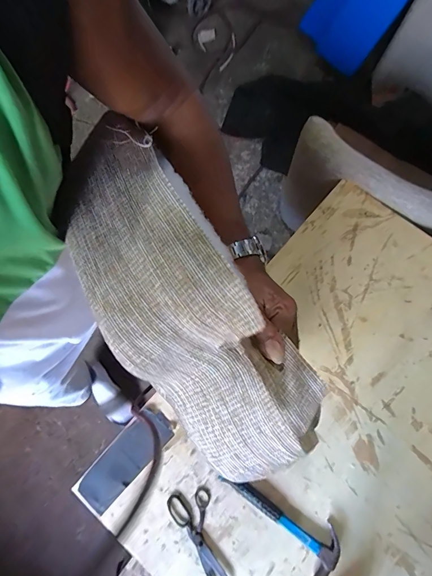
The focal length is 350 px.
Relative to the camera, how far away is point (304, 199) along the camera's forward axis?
1.08 metres

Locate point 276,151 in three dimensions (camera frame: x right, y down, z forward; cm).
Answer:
(26.1, -59.0, 150.1)

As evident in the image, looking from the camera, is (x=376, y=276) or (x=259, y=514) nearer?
(x=259, y=514)

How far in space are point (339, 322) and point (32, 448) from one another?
107.0 centimetres

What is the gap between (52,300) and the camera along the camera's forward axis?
0.42 meters

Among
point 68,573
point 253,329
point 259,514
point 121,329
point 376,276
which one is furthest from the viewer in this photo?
point 68,573

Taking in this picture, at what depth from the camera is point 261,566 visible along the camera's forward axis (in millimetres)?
672

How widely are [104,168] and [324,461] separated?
69.7 cm

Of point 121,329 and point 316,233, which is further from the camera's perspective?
point 316,233

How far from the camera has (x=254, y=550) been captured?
682 millimetres

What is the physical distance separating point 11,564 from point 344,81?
212.6 cm

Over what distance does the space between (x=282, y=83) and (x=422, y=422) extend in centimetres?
148.7

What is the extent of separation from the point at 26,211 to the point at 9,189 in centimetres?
2.9

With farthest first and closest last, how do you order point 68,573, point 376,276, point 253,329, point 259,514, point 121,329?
point 68,573 → point 376,276 → point 259,514 → point 121,329 → point 253,329

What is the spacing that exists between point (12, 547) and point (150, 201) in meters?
1.30

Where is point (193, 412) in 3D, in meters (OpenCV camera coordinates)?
(-0.023, 0.124, 0.346)

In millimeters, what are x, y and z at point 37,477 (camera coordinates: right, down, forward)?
(-582, 619, 1128)

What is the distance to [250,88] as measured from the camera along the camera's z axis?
1.57 meters

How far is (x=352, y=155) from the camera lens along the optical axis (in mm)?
895

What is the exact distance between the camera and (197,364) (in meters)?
0.33

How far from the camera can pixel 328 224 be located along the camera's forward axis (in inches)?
34.16

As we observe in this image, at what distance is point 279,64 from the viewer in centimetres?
163.0

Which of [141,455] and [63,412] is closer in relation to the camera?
[141,455]
